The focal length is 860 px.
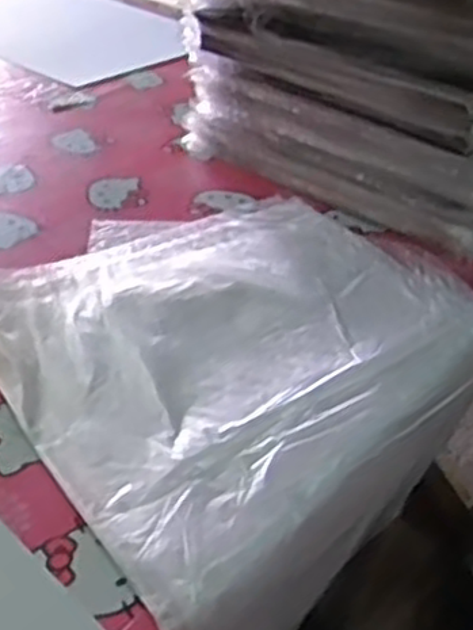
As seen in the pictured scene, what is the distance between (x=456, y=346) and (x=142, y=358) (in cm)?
30.1

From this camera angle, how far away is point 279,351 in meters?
0.807

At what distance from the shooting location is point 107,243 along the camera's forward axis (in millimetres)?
959

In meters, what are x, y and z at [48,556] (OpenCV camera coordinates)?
(-0.131, 0.168, 0.614)

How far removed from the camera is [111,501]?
647 millimetres

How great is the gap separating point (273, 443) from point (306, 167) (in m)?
0.449

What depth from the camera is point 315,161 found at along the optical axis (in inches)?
40.82

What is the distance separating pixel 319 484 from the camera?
0.672m

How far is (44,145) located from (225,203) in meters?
0.277

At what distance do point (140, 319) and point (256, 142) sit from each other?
1.199ft

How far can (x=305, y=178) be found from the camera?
1059mm

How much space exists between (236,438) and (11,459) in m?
0.177

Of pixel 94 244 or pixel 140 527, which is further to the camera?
pixel 94 244

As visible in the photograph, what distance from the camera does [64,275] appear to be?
0.882 meters

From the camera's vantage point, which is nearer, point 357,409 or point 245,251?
point 357,409

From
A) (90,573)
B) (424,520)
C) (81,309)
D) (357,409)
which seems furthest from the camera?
(424,520)

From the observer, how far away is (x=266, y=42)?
3.278 ft

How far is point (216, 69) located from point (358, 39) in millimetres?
226

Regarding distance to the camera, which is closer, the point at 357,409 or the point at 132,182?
the point at 357,409

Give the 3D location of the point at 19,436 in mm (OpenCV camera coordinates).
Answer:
(-173, 97, 701)

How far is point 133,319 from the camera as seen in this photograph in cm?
82.1

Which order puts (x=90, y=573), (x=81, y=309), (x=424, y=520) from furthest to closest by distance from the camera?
(x=424, y=520) → (x=81, y=309) → (x=90, y=573)

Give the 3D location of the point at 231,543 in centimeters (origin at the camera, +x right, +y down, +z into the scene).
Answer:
(-0.3, 16.4, 62.0)
